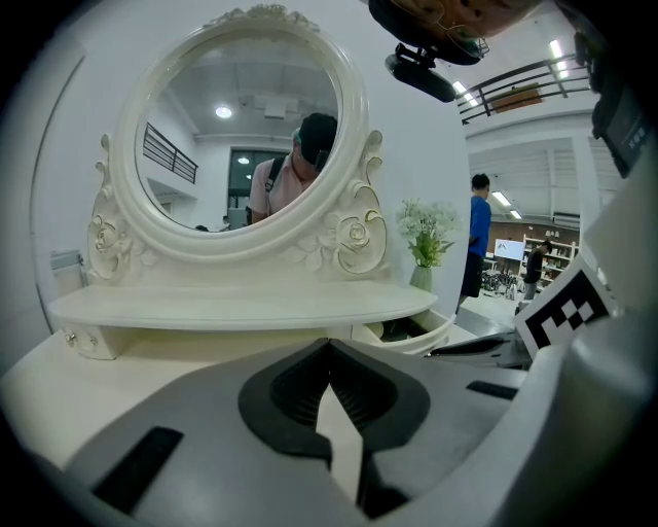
1. What distance separates pixel (343, 292) from the camera? Roughly is fine.
Approx. 26 cm
2. What depth does the camera see pixel (357, 353) at? Roughly is fine.
Approx. 8 cm
3. I need to know: is pixel (355, 406) nearer the camera than pixel (322, 248) is?
Yes
4. Check: pixel (249, 360) nearer than 4.7 cm to camera?
No
5. Camera distance of pixel (308, 258)? Roughly is fine.
Approx. 28 cm
6. Pixel (355, 406) to pixel (357, 353), how far? Roughly is fine.
Approx. 4 cm
7. Can you tell how far pixel (251, 231) is from the camera? Roughly is fine.
Approx. 23 cm
